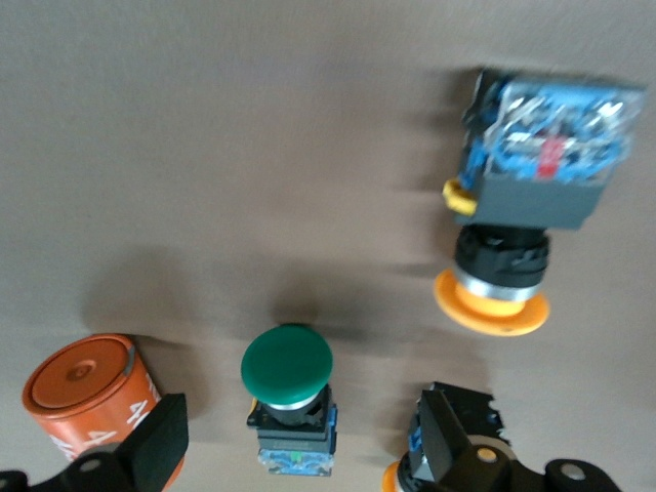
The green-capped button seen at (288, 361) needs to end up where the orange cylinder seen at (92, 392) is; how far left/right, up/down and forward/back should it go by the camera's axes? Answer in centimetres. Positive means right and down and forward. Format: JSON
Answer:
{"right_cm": -8.4, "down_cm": 1.4, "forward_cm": 0.3}
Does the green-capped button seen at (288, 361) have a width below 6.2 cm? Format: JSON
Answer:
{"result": true}
